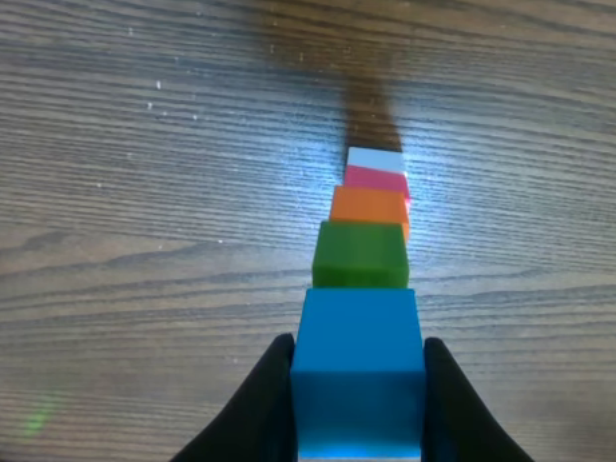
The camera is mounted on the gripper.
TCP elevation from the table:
127 mm.
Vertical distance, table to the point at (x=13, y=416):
0 mm.
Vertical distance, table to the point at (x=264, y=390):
149 mm.
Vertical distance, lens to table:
203 mm.
